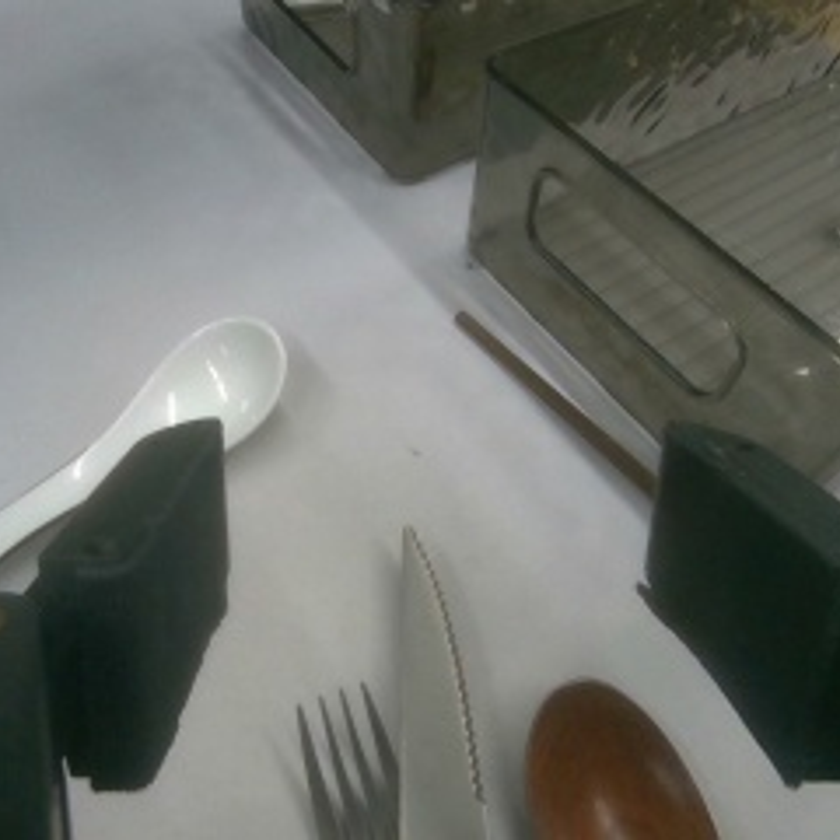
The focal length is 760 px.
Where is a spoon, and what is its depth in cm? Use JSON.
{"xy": [610, 789], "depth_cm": 17.1}
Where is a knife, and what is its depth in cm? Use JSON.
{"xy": [439, 785], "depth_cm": 17.7}
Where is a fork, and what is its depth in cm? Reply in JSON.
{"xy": [372, 785], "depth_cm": 18.9}
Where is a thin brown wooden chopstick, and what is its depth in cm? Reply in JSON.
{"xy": [509, 358], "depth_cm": 26.3}
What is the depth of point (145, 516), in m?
0.08
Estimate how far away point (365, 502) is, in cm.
23.5
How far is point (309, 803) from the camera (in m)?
0.19
